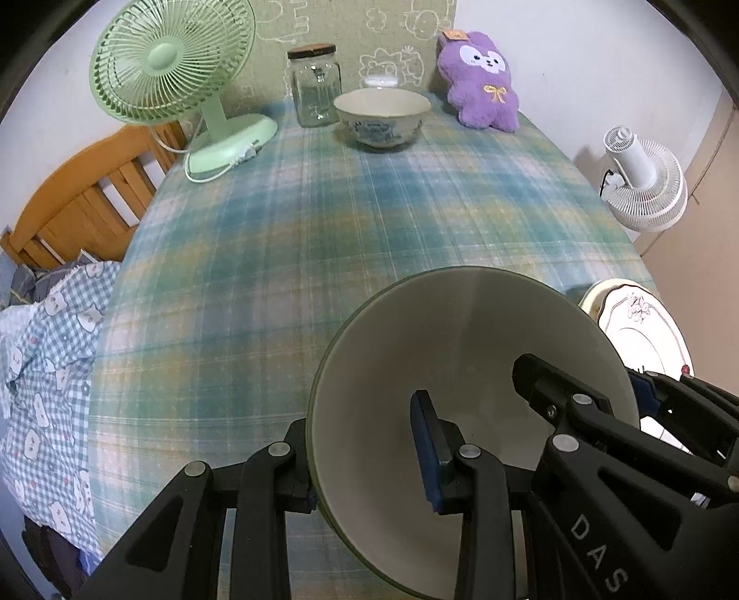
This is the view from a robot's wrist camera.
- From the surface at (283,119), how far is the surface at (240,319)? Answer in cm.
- approximately 40.2 cm
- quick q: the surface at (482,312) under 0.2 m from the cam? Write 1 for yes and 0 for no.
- 1
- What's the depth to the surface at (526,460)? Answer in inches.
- approximately 5.0 in
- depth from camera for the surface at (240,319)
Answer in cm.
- approximately 22.1 cm
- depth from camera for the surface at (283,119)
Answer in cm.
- approximately 39.5 cm
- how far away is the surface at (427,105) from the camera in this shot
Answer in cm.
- approximately 27.6 cm
